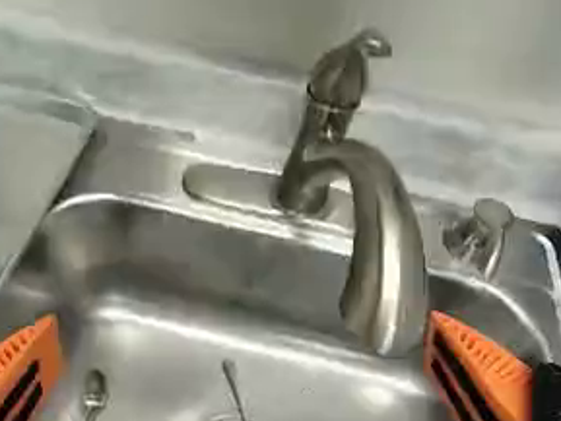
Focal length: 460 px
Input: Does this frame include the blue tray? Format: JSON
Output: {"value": false}
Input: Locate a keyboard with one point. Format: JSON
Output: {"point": null}
